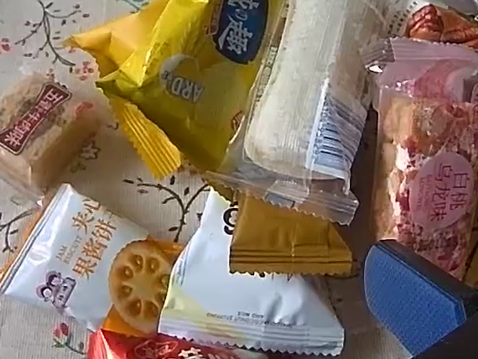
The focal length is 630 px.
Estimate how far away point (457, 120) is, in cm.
19.2
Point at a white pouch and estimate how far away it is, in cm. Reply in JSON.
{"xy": [246, 298], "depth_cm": 20.4}
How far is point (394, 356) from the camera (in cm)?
20.2
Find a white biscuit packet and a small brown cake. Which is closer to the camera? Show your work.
White biscuit packet: pixel (83, 260), depth ≈ 21.8 cm
Small brown cake: pixel (33, 134), depth ≈ 24.2 cm
Comparison: 21.8 < 24.2
Closer: white biscuit packet
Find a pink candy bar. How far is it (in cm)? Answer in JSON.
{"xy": [435, 155], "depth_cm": 19.1}
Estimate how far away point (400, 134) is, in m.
0.195
